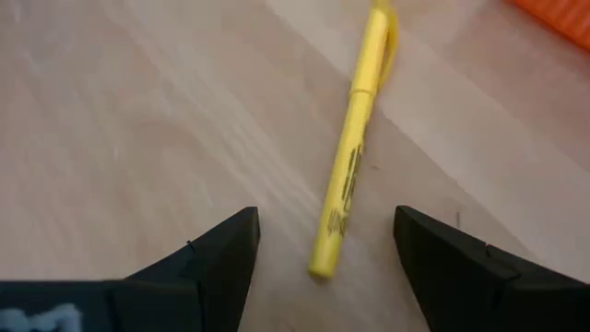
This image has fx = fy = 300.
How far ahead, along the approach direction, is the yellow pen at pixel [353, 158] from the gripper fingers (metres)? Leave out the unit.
0.013
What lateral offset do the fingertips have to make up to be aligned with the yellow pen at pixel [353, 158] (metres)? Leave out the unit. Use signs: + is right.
0.011
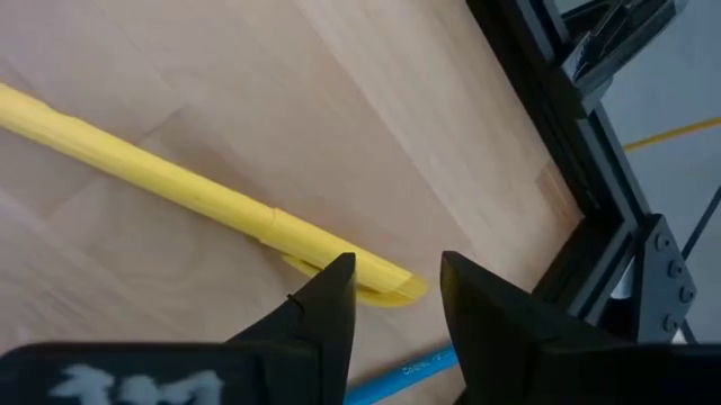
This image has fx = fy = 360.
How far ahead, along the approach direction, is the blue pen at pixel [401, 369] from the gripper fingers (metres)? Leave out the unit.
0.015
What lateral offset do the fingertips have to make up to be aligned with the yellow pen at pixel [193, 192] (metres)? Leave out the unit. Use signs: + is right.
-0.058
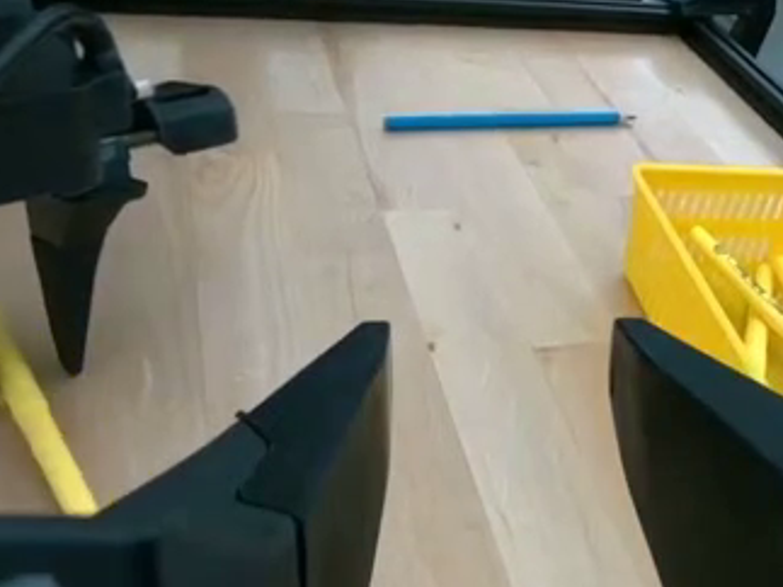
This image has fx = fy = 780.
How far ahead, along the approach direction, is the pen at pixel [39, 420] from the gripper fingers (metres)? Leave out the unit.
0.129
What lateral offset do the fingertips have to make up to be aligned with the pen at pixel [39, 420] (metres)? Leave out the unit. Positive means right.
-0.143
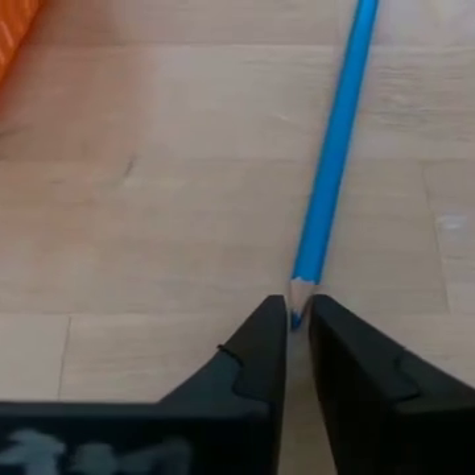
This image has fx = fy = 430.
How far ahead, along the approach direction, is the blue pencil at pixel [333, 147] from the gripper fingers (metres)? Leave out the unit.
0.036
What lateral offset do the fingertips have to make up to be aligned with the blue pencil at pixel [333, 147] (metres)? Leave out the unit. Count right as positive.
0.013
